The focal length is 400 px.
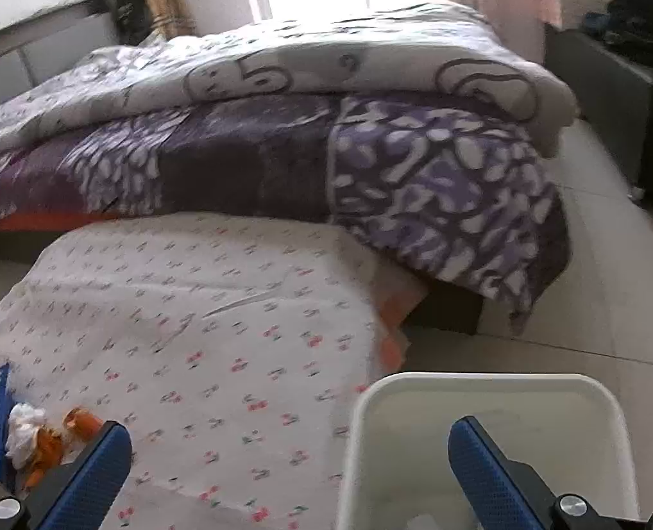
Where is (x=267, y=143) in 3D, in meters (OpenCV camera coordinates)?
(-0.073, -0.158, 0.489)

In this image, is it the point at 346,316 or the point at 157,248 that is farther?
the point at 157,248

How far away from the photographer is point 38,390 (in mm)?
321

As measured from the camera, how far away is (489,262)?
0.437 meters

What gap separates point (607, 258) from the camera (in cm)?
75.1

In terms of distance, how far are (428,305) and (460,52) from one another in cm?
39.4

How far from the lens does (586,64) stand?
3.764ft

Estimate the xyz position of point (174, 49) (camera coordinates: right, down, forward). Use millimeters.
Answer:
(-660, -1020, 1532)

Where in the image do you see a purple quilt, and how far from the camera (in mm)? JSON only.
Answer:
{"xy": [299, 161], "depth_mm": 482}

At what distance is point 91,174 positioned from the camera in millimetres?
618

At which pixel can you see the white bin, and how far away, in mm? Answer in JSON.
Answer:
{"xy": [485, 388], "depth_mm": 287}

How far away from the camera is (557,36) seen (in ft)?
4.877

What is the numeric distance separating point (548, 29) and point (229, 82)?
199.7 cm

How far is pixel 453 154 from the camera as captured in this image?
0.422 m

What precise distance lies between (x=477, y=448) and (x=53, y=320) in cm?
48.5

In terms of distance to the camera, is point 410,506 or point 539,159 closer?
point 410,506

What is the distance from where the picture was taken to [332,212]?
1.634ft

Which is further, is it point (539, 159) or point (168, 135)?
point (168, 135)

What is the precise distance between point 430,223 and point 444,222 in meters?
0.016
